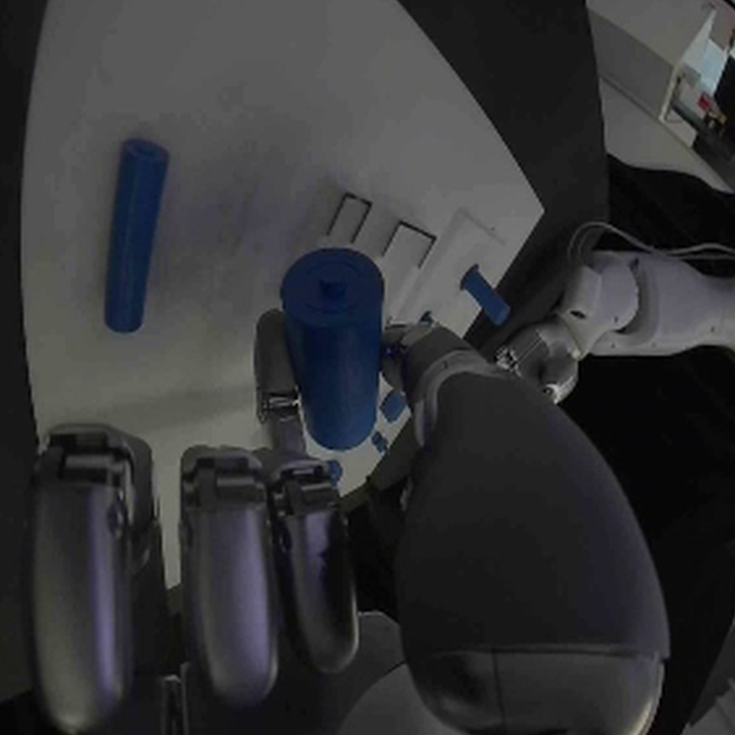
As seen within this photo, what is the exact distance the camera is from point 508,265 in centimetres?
35.5

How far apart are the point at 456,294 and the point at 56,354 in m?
0.278

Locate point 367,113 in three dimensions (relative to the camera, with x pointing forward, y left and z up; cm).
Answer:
(13.9, 0.0, 8.8)

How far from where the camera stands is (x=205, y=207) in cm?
11.8

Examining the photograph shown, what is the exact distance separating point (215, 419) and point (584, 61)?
34.4cm

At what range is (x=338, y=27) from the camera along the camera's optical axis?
0.107 m

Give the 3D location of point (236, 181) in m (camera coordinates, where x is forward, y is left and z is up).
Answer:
(0.121, 0.048, 0.056)

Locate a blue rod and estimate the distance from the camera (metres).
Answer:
(137,231), 0.091 metres

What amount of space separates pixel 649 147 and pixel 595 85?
1.407m

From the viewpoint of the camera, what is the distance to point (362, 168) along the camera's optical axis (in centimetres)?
15.6

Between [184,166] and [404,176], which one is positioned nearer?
[184,166]

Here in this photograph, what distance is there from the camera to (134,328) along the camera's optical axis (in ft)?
0.356

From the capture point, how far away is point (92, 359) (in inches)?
4.57

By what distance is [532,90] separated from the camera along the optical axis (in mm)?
201

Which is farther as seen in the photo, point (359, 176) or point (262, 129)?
point (359, 176)

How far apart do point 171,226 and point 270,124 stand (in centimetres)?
4.6

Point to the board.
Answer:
(241, 22)

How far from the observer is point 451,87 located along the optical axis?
0.159m
